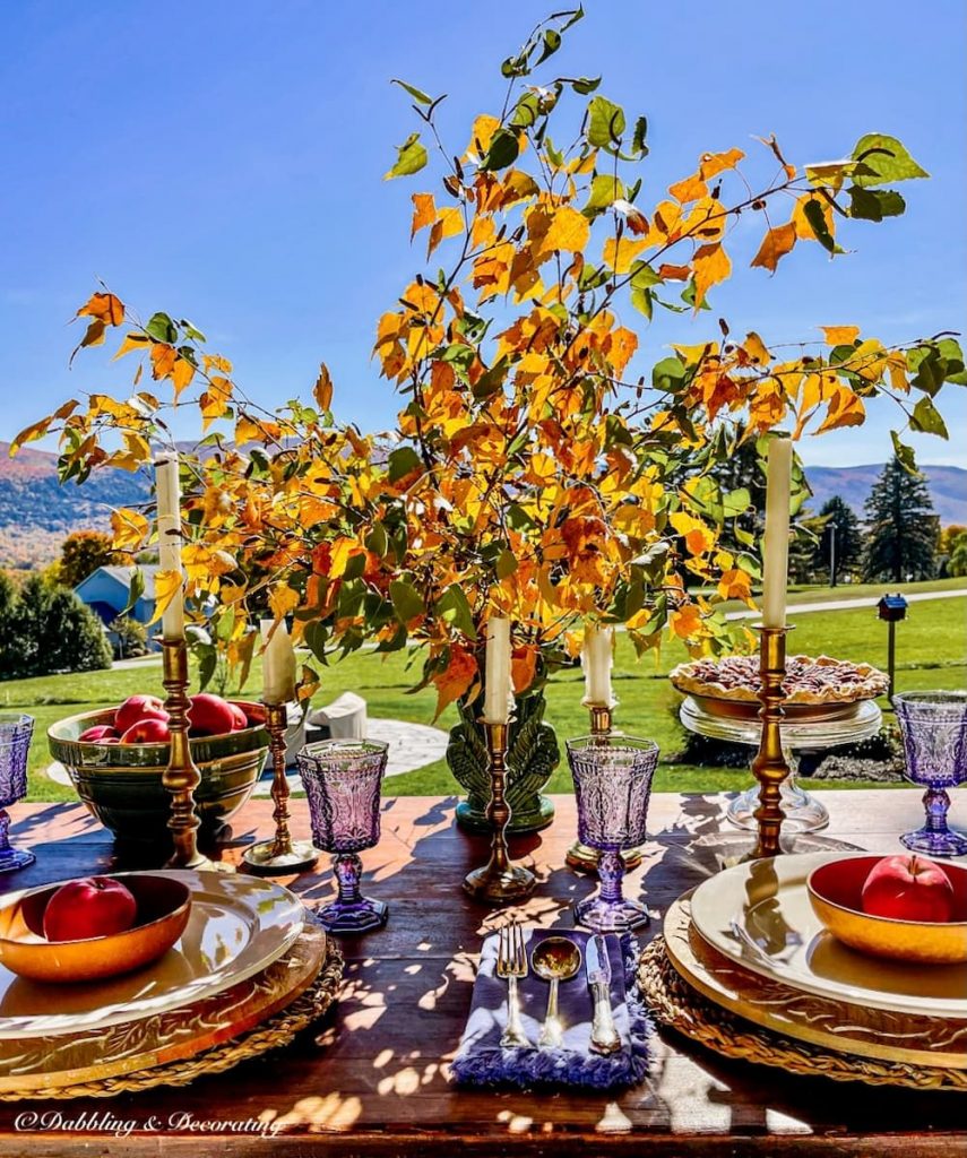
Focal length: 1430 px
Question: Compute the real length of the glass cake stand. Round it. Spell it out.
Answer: twenty-one centimetres

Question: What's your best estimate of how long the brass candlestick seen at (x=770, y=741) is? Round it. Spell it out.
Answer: twenty-one centimetres

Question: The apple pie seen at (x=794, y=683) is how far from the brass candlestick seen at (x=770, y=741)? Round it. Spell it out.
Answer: forty centimetres

